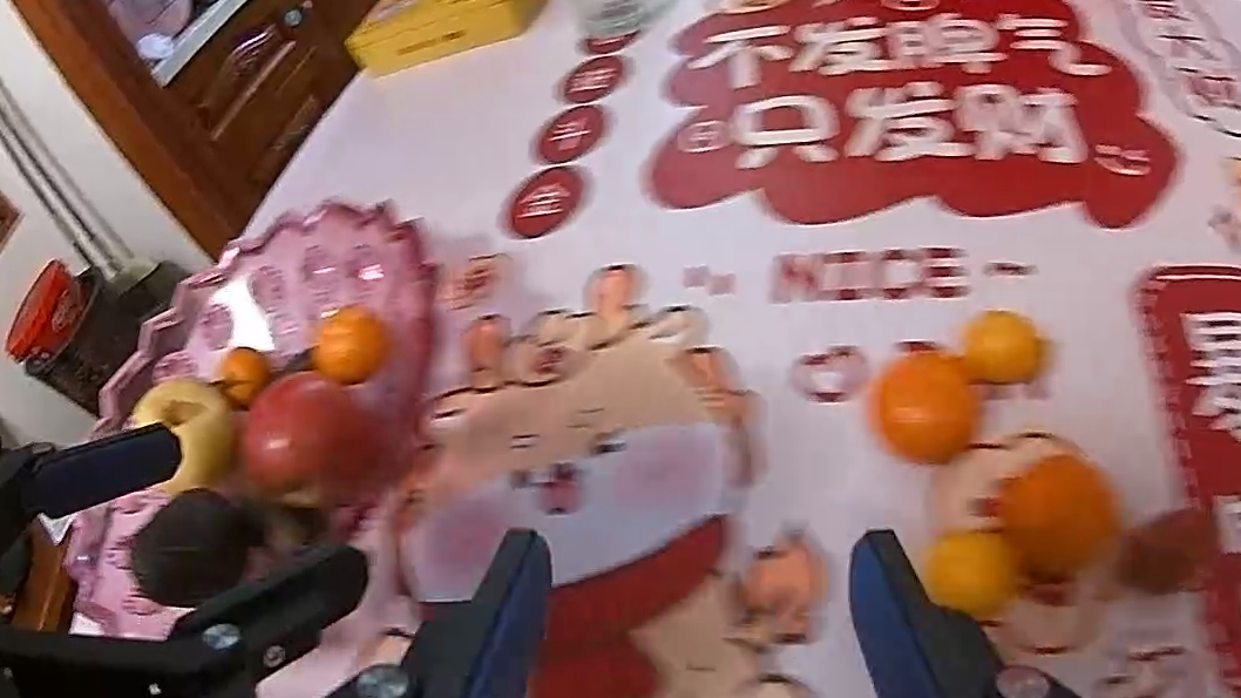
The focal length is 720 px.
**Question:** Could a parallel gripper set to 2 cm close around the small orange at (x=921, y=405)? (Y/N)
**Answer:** N

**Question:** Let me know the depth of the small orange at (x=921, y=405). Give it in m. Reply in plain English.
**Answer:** From the viewpoint of this photo, the small orange at (x=921, y=405) is 0.260 m away.

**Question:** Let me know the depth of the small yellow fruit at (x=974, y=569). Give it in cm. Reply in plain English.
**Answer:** Measured from the camera, the small yellow fruit at (x=974, y=569) is 22.5 cm away.

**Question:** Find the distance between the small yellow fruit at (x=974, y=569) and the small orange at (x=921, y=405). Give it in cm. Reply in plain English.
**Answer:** A straight line from the small yellow fruit at (x=974, y=569) to the small orange at (x=921, y=405) would be 6.6 cm long.

